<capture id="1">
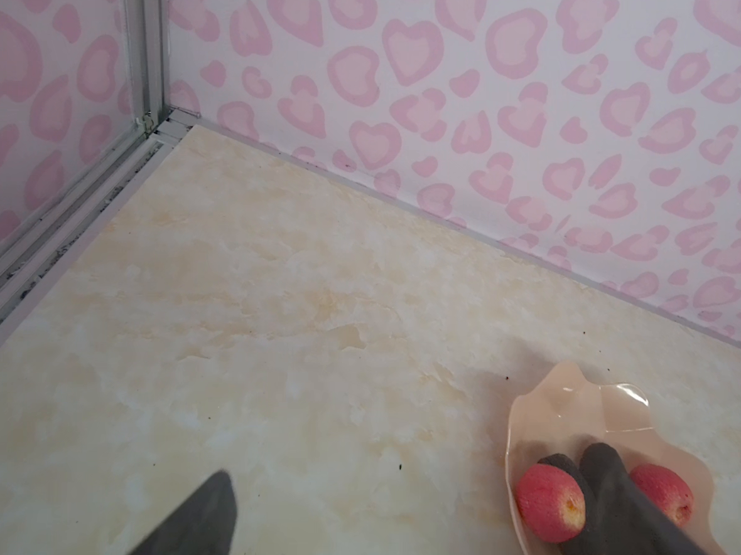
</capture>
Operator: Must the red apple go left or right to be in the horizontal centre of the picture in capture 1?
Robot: left
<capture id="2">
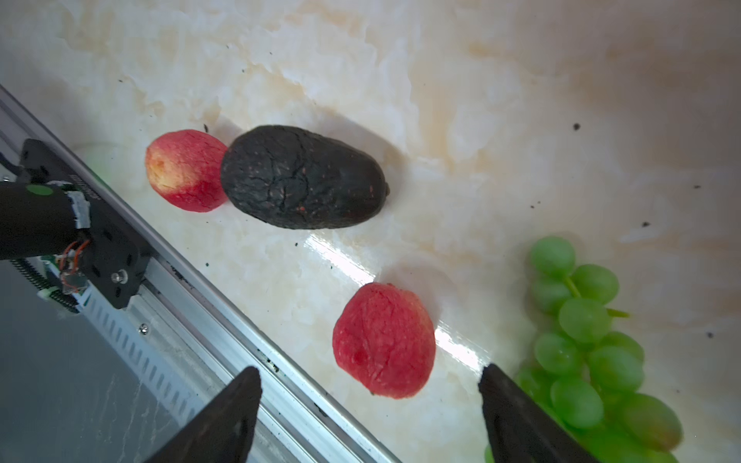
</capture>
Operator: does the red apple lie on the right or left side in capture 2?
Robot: left
